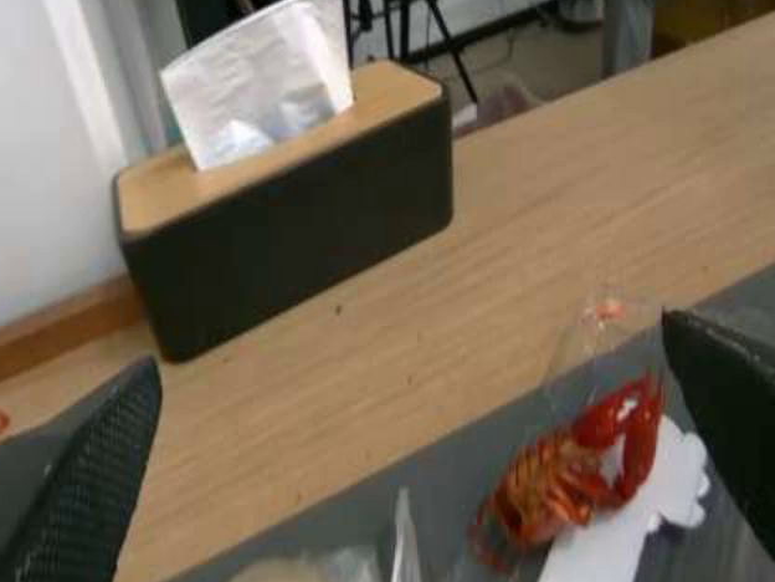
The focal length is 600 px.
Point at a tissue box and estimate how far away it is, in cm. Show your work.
Pixel: (227, 244)
Opposite edges: (132, 274), (450, 137)
Size in the image = √((450 - 132)² + (274 - 137)²) = 346 px
Actual size ≈ 23.1 cm
Distance = focal length × actual size / size in the image = 600 × 23.1 / 346 = 40.1 cm
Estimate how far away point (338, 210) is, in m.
0.416
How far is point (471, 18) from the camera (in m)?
2.690
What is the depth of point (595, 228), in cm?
43.8
